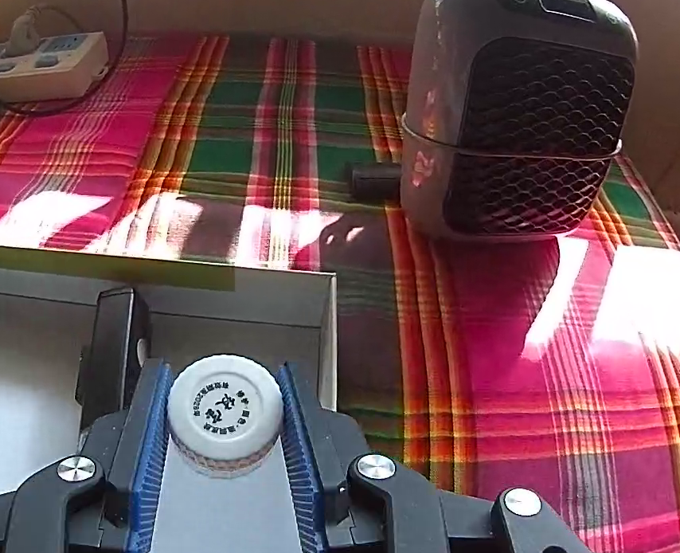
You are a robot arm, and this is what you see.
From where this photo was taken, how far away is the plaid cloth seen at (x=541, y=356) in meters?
about 0.215 m
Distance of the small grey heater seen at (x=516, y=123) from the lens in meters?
about 0.192 m
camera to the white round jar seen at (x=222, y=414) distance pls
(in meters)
about 0.102 m
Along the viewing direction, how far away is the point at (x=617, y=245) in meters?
about 0.276 m
